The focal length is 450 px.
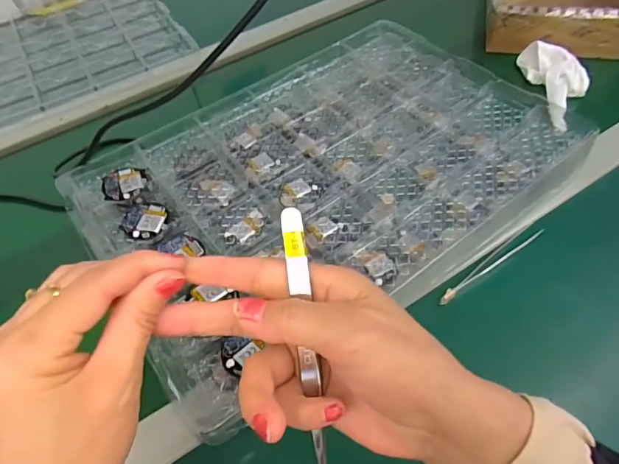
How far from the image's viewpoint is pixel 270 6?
0.90 metres

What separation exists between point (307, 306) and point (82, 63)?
613 millimetres

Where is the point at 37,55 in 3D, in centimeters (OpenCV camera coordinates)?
(-39.9, -25.9, 66.5)

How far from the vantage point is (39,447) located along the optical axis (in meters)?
0.16

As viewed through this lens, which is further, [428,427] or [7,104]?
[7,104]

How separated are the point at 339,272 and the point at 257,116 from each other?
0.35m

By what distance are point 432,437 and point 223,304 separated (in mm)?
109

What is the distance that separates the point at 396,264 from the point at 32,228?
0.43 m

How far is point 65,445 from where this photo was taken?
166 millimetres

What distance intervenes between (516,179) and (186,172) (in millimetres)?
320

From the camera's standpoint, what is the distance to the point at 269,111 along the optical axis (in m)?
0.52

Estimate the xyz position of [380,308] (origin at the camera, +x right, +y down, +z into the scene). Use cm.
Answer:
(3.1, 3.3, 19.5)

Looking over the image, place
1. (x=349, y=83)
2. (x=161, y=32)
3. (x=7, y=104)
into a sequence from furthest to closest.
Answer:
(x=161, y=32) > (x=7, y=104) > (x=349, y=83)

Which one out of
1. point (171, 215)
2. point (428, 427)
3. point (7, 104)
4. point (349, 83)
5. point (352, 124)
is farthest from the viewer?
point (7, 104)

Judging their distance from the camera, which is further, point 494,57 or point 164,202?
point 494,57

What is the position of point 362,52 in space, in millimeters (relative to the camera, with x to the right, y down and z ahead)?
(65, -222, 560)

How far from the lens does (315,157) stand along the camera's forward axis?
48.0 centimetres

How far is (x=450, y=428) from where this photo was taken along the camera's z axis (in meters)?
0.19

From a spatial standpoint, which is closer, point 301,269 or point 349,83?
point 301,269

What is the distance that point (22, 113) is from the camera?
58.8cm

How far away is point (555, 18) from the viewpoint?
0.56 m

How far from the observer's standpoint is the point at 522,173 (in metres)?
0.42

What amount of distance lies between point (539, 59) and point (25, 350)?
60.3 centimetres
